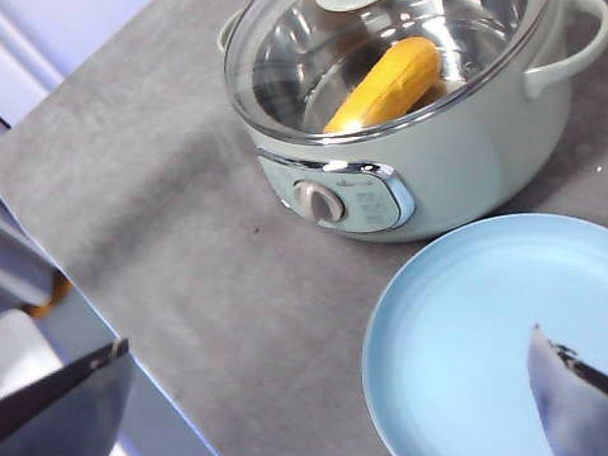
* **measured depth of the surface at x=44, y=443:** 3.8 inches.
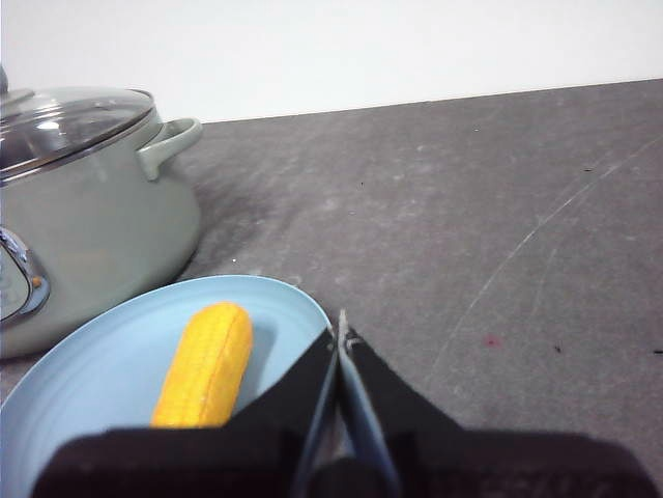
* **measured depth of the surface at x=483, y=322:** 12.2 inches.
